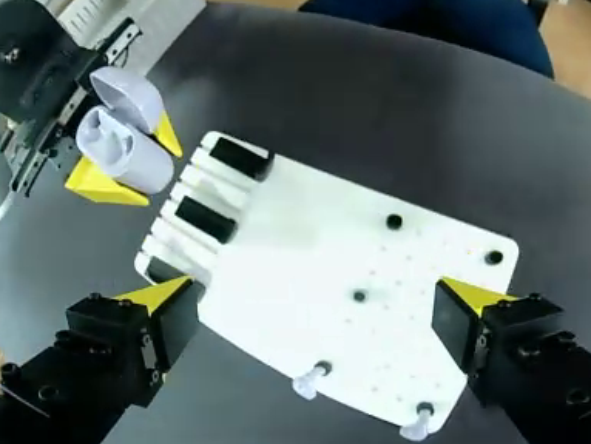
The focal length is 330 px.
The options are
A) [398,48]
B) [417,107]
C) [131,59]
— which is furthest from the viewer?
[131,59]

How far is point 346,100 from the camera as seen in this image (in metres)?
0.284

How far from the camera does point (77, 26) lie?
475 mm

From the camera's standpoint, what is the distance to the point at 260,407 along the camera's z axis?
23.2 cm

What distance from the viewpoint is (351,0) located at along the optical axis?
0.617 m

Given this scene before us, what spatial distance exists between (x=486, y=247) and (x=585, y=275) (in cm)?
9.8

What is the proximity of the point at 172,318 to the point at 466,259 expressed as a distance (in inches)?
7.88

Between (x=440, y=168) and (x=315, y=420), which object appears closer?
(x=315, y=420)

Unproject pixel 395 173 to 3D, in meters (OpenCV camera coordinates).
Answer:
(0.080, -0.038, 0.252)

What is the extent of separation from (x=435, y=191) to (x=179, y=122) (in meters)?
0.271

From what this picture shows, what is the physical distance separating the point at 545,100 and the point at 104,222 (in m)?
0.477

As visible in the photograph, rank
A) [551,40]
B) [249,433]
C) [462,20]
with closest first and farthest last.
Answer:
[249,433] < [462,20] < [551,40]

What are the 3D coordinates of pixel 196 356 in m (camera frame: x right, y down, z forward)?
(-0.085, 0.118, 0.256)

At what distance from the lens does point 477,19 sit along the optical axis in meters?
0.523

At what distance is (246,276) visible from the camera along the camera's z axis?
0.257 meters

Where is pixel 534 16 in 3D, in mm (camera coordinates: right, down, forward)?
(550, -456, 487)

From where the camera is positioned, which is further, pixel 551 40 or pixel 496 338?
pixel 551 40

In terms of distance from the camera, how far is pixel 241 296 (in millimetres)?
254

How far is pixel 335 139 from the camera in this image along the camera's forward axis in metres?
0.275

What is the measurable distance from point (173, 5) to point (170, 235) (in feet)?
1.029

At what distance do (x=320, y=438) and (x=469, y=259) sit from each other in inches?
7.01

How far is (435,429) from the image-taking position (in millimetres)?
188

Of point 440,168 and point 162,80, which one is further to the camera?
point 162,80
